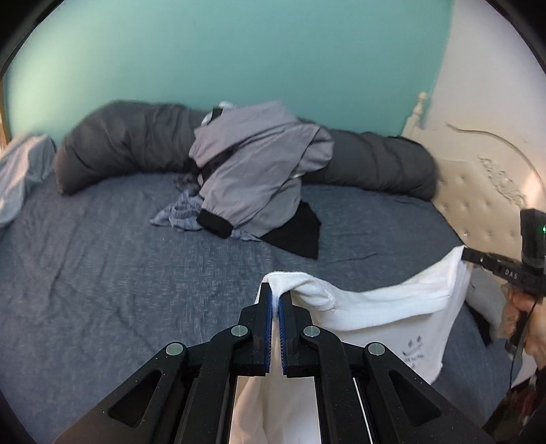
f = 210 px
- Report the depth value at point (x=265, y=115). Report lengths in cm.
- 60.9 centimeters.
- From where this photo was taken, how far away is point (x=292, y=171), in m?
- 0.661 meters.
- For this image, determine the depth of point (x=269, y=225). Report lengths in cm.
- 54.0 centimeters.
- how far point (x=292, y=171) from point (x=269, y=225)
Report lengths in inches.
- 9.0 inches.
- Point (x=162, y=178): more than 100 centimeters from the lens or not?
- Nope.
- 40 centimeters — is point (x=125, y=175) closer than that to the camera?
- Nope.
